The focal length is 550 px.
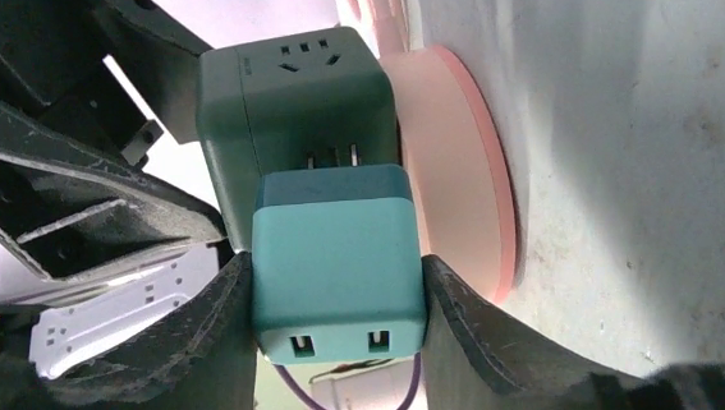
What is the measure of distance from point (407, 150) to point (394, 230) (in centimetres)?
4.1

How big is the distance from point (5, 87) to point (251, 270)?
14.6 cm

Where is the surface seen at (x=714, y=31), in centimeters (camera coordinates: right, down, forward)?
(4.5, -2.2, 7.0)

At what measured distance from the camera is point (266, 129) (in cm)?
15.4

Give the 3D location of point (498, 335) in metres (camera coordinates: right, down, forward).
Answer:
(0.022, 0.021, 0.089)

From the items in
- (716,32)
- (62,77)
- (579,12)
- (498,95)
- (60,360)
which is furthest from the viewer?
(60,360)

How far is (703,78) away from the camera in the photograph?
7.5 centimetres

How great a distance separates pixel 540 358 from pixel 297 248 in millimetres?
66

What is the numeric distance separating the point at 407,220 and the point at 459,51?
79 millimetres

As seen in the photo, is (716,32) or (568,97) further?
(568,97)

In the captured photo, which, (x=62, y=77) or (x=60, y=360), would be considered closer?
(x=62, y=77)

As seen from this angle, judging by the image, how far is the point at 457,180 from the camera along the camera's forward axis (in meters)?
0.166

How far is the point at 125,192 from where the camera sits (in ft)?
0.572

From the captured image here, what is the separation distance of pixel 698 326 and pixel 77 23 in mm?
234

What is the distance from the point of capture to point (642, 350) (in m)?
0.114

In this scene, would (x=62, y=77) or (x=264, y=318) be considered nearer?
(x=264, y=318)

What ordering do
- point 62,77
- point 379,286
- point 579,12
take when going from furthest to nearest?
point 62,77, point 379,286, point 579,12

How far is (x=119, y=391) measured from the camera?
0.206ft

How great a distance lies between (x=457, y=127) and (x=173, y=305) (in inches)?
12.87

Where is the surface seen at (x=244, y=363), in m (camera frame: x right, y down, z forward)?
(-0.024, 0.032, 0.112)

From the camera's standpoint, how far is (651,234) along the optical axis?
98 mm

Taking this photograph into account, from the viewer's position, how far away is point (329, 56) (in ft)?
0.541

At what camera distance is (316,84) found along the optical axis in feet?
0.514
